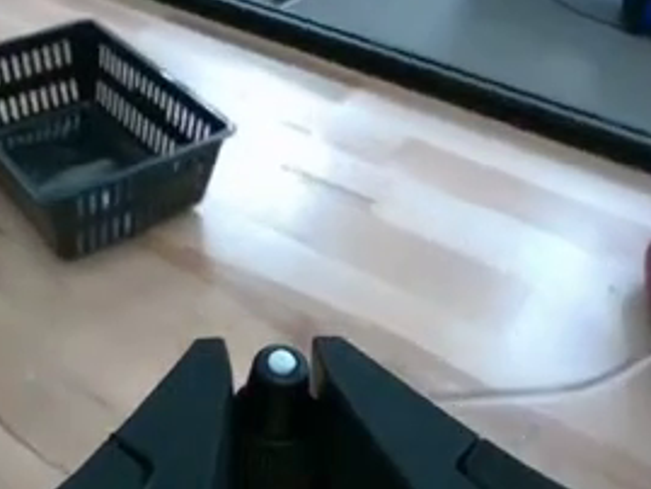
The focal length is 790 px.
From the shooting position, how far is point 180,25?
598 millimetres

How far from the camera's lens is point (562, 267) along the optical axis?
435 millimetres

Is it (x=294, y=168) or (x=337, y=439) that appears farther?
(x=294, y=168)

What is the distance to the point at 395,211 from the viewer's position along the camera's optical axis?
0.453 m

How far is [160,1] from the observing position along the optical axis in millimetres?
627

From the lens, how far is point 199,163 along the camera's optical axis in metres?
0.399

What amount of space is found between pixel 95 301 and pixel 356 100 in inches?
9.80

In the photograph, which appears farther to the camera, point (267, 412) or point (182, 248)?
point (182, 248)

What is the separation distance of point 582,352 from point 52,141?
12.47 inches

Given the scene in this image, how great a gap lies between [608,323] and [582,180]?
0.120 metres

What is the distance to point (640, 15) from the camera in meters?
2.662

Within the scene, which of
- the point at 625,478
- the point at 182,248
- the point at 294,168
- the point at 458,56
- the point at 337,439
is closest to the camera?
the point at 337,439

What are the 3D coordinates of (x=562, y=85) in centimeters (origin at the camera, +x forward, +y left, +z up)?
(238.6, -66.9, 45.5)

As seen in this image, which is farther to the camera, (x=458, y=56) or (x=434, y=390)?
(x=458, y=56)

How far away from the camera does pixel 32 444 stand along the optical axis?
0.305m

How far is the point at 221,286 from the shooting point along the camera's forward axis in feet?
1.277

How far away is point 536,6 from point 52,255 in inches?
105.13

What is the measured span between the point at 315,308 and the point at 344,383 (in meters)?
0.299

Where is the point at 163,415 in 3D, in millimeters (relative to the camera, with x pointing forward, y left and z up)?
(78, 16, -17)

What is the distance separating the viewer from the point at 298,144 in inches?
19.42

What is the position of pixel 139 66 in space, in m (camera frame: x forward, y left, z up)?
(0.447, 0.108, 0.103)

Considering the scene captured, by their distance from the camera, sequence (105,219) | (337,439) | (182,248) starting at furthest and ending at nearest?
(182,248)
(105,219)
(337,439)

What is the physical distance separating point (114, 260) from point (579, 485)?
0.235 metres
